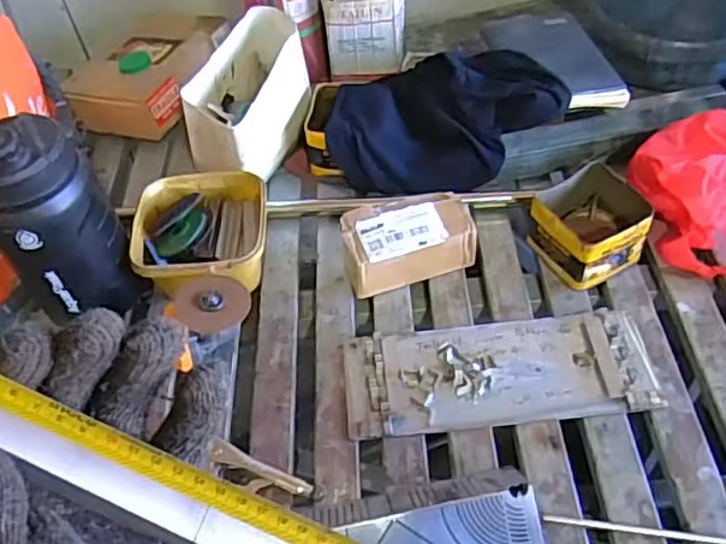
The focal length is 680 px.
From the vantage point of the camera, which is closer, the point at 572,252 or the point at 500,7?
the point at 572,252

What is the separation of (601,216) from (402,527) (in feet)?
1.647

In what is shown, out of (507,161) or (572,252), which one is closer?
(572,252)

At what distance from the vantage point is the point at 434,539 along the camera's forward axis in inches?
25.91

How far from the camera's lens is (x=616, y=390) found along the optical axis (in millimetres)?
769

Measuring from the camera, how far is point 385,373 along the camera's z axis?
2.637 feet

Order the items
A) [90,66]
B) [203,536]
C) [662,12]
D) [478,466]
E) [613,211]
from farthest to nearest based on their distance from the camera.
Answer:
[90,66]
[662,12]
[613,211]
[478,466]
[203,536]

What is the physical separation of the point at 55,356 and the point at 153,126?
875 millimetres

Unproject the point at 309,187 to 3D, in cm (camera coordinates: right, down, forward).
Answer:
(-8.1, -12.9, 102.9)

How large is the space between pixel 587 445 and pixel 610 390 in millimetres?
70

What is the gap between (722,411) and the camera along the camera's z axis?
0.762 metres

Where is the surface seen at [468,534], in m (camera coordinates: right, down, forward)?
(0.103, 0.257, 0.662)

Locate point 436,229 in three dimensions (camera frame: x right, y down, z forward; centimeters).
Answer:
(9.5, -5.5, 86.5)

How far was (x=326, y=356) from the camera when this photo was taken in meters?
0.837

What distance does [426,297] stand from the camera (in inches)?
35.59

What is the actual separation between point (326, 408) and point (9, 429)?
54.8 cm

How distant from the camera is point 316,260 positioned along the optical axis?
0.951 meters

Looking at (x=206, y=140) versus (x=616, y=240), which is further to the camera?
(x=206, y=140)

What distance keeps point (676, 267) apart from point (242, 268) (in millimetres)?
552

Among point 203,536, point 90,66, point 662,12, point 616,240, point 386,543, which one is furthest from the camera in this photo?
point 90,66

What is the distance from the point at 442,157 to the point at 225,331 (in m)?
0.397

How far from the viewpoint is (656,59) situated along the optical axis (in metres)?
1.055

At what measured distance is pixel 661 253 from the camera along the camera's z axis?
0.888 metres
